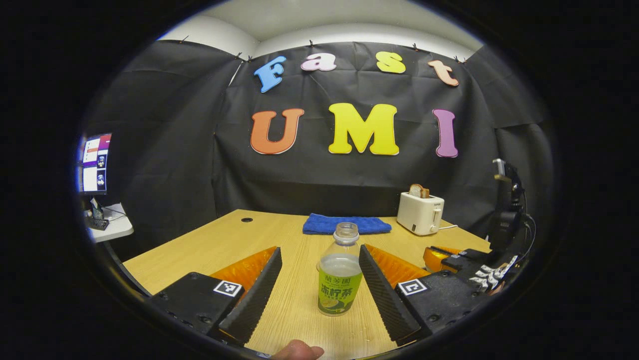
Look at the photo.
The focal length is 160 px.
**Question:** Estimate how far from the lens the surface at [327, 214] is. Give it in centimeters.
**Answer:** 75 cm.

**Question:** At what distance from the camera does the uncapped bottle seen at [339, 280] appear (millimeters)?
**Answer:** 152 mm.

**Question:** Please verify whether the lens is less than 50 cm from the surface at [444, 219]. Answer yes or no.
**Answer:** No.

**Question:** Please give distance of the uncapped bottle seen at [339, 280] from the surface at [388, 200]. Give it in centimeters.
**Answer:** 64 cm.

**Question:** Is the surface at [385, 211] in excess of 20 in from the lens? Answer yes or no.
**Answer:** Yes.

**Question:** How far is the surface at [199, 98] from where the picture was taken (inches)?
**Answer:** 25 in.

